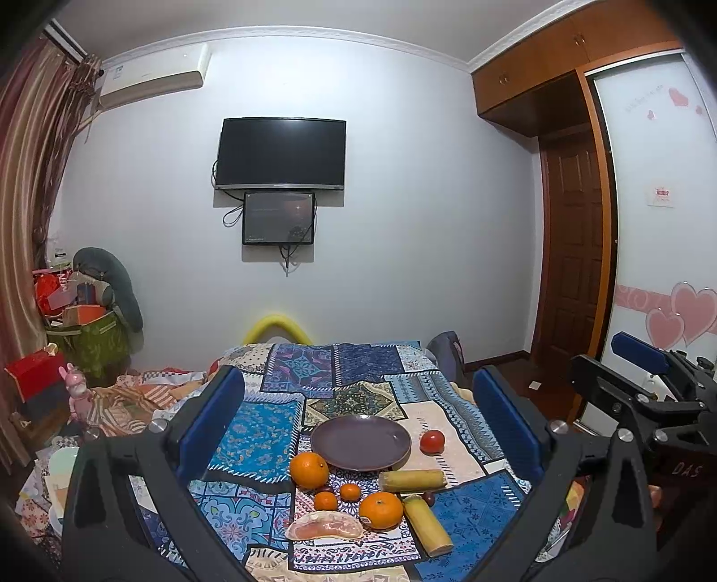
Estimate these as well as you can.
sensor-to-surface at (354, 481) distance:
0.38m
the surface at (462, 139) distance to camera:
1.70m
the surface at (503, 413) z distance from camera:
0.09m
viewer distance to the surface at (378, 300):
1.70m
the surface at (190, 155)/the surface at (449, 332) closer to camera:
The surface at (190, 155)
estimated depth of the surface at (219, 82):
1.21m
